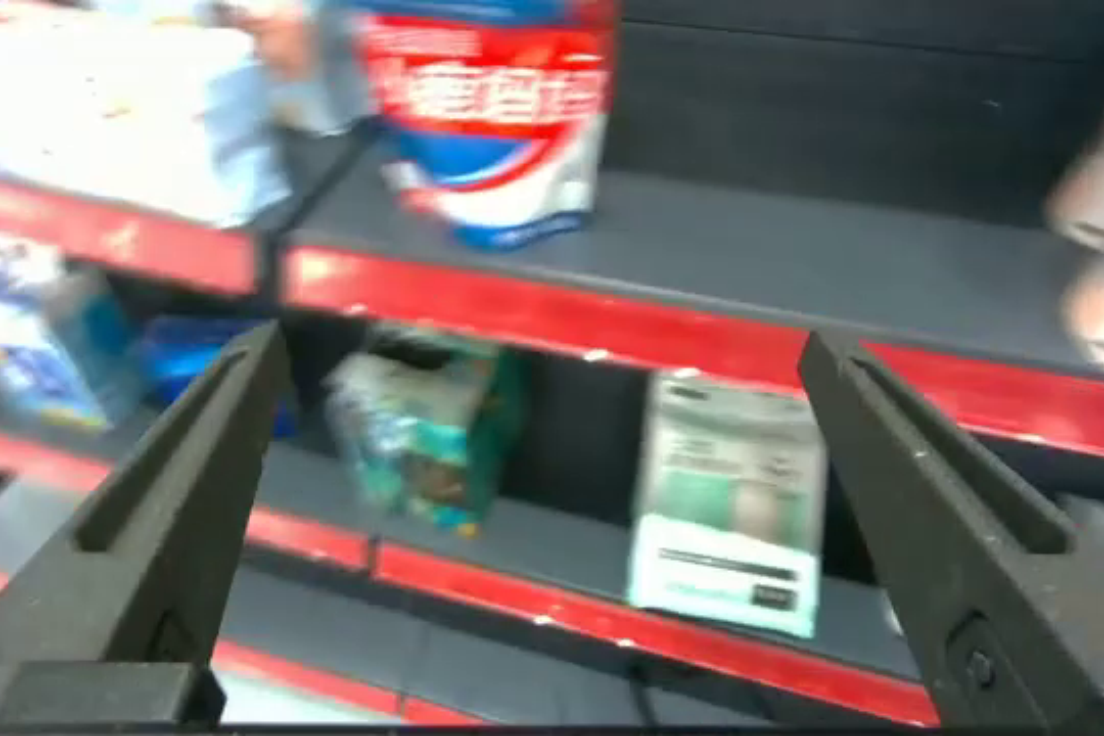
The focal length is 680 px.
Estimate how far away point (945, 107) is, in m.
0.537
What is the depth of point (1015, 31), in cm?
49.5
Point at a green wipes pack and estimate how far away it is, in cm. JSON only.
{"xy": [732, 463], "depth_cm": 67.1}
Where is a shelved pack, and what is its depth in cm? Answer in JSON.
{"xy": [487, 68], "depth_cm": 36.7}
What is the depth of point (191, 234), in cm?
44.3
